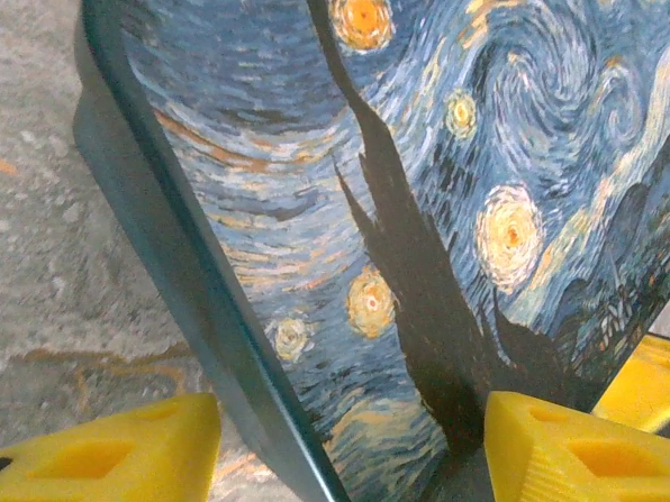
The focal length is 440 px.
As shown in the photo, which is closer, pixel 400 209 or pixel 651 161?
pixel 400 209

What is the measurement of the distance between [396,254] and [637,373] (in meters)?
0.14

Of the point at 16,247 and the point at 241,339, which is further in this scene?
the point at 16,247

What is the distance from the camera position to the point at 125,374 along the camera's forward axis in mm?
123

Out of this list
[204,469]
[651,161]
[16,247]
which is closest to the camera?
[204,469]

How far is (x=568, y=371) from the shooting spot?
0.366ft

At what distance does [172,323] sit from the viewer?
0.424 feet

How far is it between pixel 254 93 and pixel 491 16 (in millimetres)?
57

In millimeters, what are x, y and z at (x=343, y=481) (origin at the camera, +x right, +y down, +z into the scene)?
(1, 40, 75)

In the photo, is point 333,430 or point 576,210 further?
point 576,210

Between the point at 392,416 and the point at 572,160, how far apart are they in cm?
7.6

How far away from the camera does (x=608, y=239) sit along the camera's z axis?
0.12 m

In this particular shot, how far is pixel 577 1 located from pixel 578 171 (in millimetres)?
41

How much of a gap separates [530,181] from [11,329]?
12.9 centimetres

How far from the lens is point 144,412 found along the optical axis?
0.08 m

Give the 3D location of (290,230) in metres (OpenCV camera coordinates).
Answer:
(-0.007, -0.003, 0.065)

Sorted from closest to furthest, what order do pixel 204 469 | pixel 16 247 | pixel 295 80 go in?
1. pixel 295 80
2. pixel 204 469
3. pixel 16 247

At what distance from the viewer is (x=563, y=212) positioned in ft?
0.35

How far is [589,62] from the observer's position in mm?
109

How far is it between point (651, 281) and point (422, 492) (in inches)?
4.09

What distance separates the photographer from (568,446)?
6.7 cm

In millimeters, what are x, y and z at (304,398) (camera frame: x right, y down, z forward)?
(-5, 24, 71)

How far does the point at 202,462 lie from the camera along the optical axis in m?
0.09
